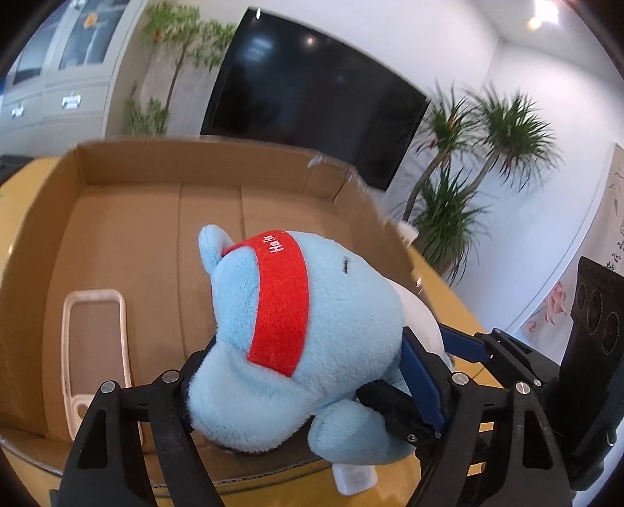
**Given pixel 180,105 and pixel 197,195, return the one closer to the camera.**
Pixel 197,195, I think.

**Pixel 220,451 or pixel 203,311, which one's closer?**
Should be pixel 220,451.

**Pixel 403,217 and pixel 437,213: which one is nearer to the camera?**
Going with pixel 437,213.

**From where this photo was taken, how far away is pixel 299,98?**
Somewhere near 885 mm.

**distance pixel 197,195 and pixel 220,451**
Roughly 303 mm in a straight line.

